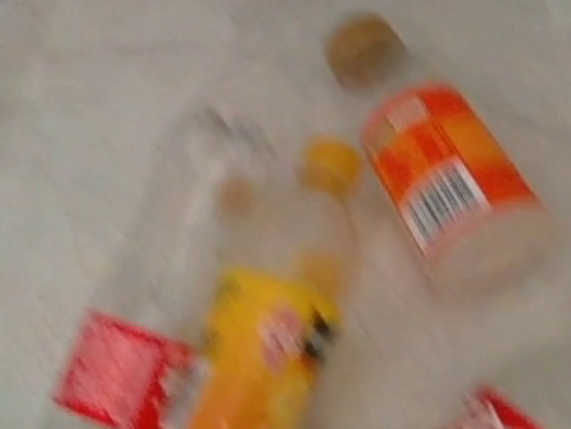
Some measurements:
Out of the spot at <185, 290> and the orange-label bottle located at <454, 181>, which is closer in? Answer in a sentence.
From the camera's viewpoint, the closer of the spot at <185, 290> and the orange-label bottle located at <454, 181> is the orange-label bottle located at <454, 181>.
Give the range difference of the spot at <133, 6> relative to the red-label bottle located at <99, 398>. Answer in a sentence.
The depth gap between the red-label bottle located at <99, 398> and the farther spot at <133, 6> is 18.9 centimetres.
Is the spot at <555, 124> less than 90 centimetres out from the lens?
yes
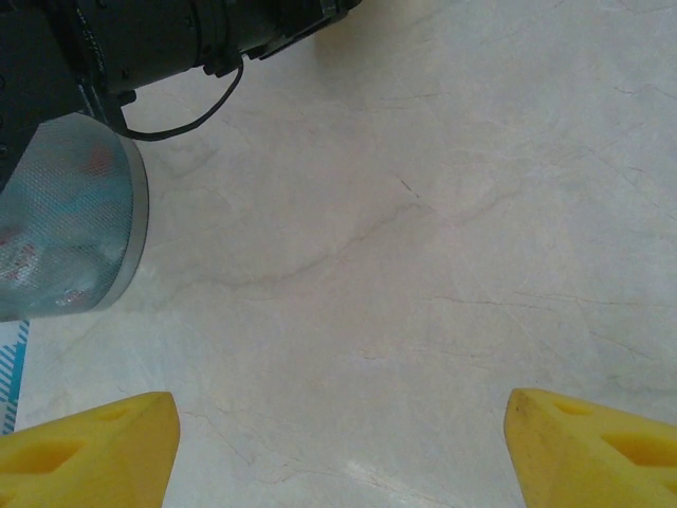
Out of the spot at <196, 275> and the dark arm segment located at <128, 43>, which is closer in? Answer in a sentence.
From the camera's viewpoint, the closer of the spot at <196, 275> and the dark arm segment located at <128, 43> is the dark arm segment located at <128, 43>.
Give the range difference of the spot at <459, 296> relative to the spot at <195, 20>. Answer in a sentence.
The depth gap between the spot at <195, 20> and the farther spot at <459, 296> is 5.3 centimetres.
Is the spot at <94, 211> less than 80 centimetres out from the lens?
yes
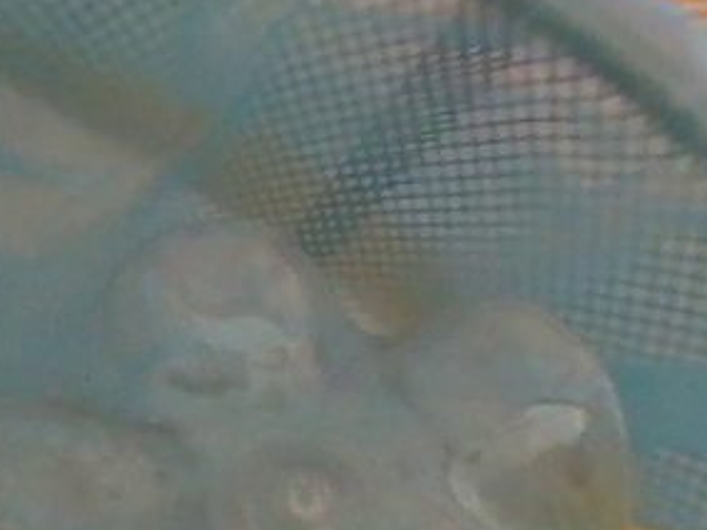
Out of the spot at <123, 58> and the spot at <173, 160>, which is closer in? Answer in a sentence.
From the camera's viewpoint, the closer of the spot at <123, 58> and the spot at <173, 160> is the spot at <123, 58>.
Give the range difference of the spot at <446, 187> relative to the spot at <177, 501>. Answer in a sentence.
The depth gap between the spot at <177, 501> and the farther spot at <446, 187> is 9.6 centimetres.
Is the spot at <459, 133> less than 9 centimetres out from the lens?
no
